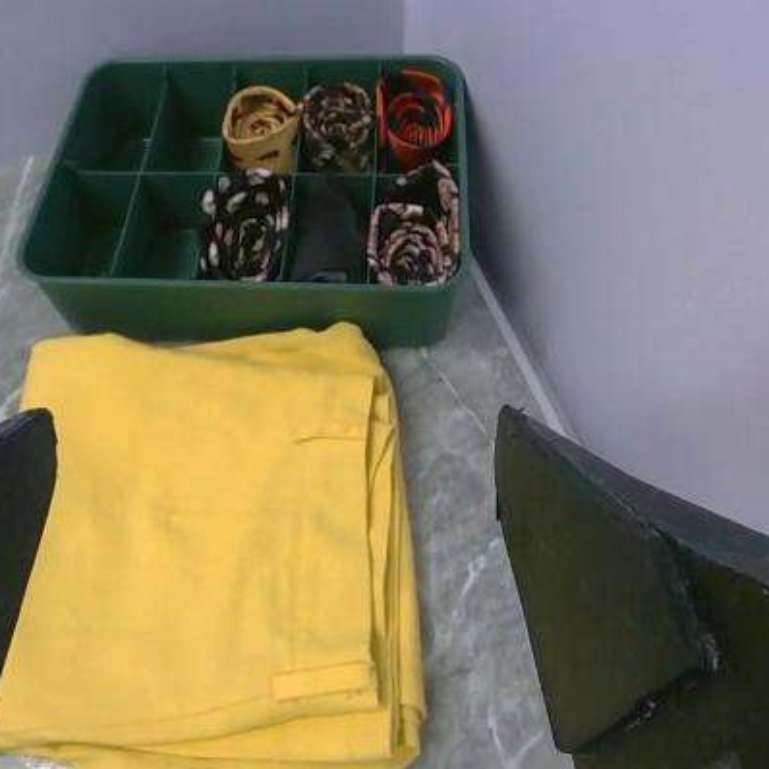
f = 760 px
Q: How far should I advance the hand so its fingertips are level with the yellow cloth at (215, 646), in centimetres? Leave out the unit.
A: 5.4
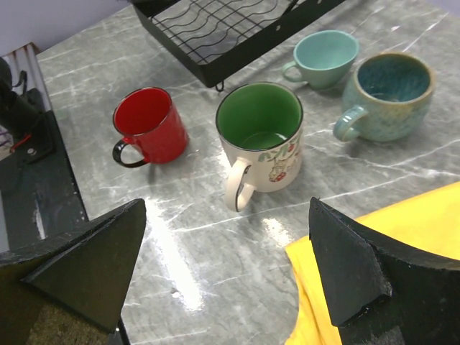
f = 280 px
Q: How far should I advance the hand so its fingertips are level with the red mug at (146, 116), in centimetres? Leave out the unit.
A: 26.8
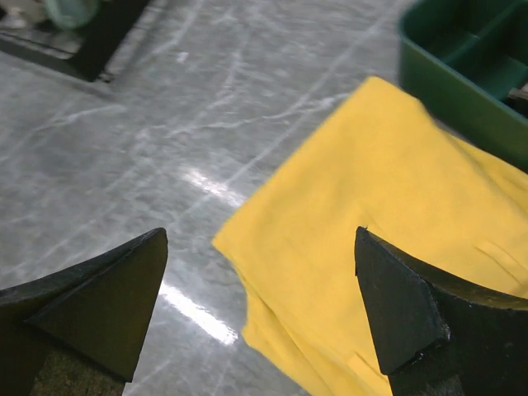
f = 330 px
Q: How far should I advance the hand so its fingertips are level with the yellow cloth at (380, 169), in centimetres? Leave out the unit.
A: 14.8
